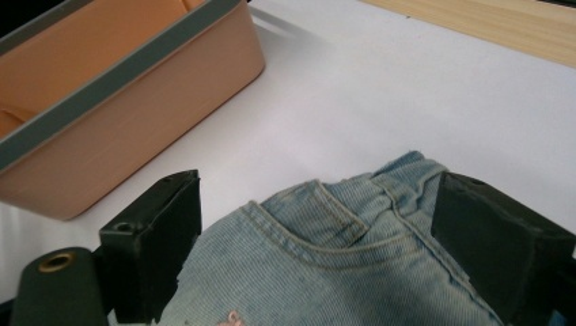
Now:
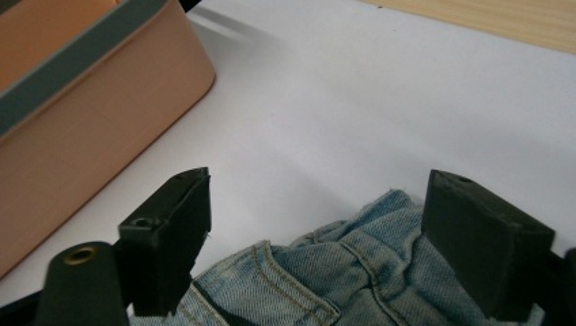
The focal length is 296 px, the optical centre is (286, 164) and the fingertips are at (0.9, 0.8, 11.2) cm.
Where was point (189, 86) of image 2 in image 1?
[245, 70]
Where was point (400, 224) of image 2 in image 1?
[415, 171]
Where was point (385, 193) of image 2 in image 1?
[405, 153]
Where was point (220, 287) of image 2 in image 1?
[281, 207]
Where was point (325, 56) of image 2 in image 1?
[359, 54]
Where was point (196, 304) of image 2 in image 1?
[262, 218]
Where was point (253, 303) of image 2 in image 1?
[305, 218]
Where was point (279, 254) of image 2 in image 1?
[327, 185]
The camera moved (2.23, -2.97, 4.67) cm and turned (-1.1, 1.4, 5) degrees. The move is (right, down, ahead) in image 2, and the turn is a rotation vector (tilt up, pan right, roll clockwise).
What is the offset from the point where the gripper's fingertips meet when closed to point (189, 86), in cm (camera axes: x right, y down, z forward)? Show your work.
Same point in image 1: (245, 70)
Lens distortion: small
Without the rotation = (245, 70) rotated by (1.1, -1.4, -5) degrees = (229, 68)
Disparity in x = 229 - 189 = 40 px
Pixels from centre = 229 - 286 = -57 px
Depth = (focal length × move right - pixels from centre × move ahead) / disparity = (296 × 2.23 - (-57) × 4.67) / 40 = (660.08 - (-266.19)) / 40 = 926.27 / 40 = 23.2 cm
Right of the camera = (x - centre x) × depth / focal length = (189 - 286) × 23.2 / 296 = -7.6 cm
Down from the camera = (y - centre y) × depth / focal length = (86 - 164) × 23.2 / 296 = -6.1 cm
From the fingertips = (right, down, depth) - fingertips = (-7.6, -6.1, 23.2) - (0.9, 0.8, 11.2) = (-8.5, -6.9, 12.0) cm
Between the fingers? no
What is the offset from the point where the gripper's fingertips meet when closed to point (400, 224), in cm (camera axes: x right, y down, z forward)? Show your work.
Same point in image 1: (415, 171)
Lens distortion: small
Without the rotation = (415, 171) rotated by (1.1, -1.4, -5) degrees = (406, 154)
Disparity in y = 154 - 224 = -70 px
Pixels from centre = 154 - 164 = -10 px
Depth = (focal length × move down - pixels from centre × move ahead) / disparity = (296 × (-2.97) - (-10) × 4.67) / (-70) = (-879.12 - (-46.7)) / (-70) = -832.42 / (-70) = 11.9 cm
Right of the camera = (x - centre x) × depth / focal length = (400 - 286) × 11.9 / 296 = 4.6 cm
Down from the camera = (y - centre y) × depth / focal length = (224 - 164) × 11.9 / 296 = 2.4 cm
From the fingertips = (right, down, depth) - fingertips = (4.6, 2.4, 11.9) - (0.9, 0.8, 11.2) = (3.7, 1.6, 0.7) cm
Between the fingers? maybe
